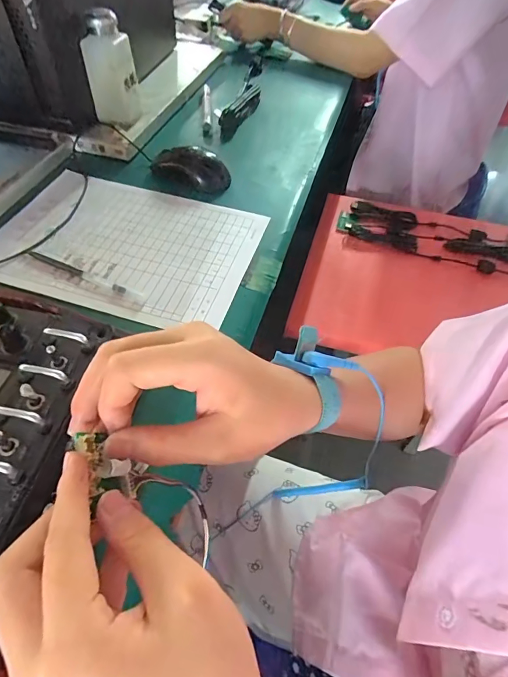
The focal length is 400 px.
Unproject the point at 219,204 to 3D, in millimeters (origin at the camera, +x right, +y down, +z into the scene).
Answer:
(-45, -174, 525)

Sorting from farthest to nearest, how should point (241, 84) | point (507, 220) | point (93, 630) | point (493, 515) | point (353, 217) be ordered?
point (507, 220) > point (353, 217) > point (241, 84) > point (493, 515) > point (93, 630)

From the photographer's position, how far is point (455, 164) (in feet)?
3.534

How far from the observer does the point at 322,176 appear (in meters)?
1.101

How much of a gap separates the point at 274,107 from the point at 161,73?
0.682ft

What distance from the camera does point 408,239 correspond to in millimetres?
838

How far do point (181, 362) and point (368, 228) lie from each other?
75.2 cm

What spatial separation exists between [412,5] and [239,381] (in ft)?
2.664

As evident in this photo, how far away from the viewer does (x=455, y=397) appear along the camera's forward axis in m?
0.302

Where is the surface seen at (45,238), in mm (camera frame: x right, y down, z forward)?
(-241, -116, 468)

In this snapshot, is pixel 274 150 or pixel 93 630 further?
pixel 274 150

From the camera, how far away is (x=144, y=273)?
44.4 centimetres

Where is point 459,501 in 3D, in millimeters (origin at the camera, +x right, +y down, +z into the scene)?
(129, 102, 253)

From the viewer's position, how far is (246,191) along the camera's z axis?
54.1 centimetres

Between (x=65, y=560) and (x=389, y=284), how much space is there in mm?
733

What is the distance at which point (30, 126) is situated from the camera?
0.575 metres

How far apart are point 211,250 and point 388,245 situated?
1.601ft

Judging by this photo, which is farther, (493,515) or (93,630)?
(493,515)

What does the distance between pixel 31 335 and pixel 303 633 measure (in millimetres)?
391

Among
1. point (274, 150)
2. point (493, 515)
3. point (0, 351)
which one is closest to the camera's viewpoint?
point (493, 515)

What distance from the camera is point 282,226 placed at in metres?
0.502

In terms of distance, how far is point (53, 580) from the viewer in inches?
5.64
